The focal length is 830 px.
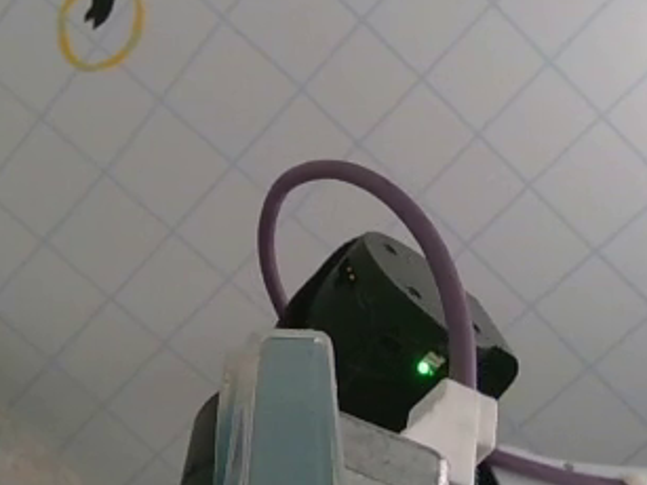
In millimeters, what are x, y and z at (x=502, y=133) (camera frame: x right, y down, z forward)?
(145, -88, 692)

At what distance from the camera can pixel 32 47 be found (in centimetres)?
67.4

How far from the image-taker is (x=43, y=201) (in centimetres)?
71.0

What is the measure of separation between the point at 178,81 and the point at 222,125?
51 mm

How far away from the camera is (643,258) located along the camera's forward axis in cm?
72.0

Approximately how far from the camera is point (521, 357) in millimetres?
747

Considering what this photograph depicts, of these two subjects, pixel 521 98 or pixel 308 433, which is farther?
pixel 521 98

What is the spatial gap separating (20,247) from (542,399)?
0.490 meters

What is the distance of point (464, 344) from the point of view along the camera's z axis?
247mm

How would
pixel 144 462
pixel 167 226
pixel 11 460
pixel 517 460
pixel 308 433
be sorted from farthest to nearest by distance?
pixel 144 462
pixel 167 226
pixel 11 460
pixel 517 460
pixel 308 433

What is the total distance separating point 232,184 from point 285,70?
4.13 inches

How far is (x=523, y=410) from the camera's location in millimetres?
761

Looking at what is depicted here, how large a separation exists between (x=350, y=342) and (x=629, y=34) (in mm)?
504

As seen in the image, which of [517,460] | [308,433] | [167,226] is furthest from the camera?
[167,226]

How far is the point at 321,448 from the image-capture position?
0.084 meters

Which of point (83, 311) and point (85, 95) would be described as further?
point (83, 311)

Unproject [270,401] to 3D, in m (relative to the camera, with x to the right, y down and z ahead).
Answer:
(-0.006, 0.017, 0.090)

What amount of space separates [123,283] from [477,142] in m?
0.329

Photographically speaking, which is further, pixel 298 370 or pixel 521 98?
pixel 521 98

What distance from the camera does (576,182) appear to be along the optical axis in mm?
703

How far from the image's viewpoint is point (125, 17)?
668 millimetres

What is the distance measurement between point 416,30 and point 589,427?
386mm

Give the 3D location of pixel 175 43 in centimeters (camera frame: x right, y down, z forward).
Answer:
(-12.1, -16.2, 67.3)
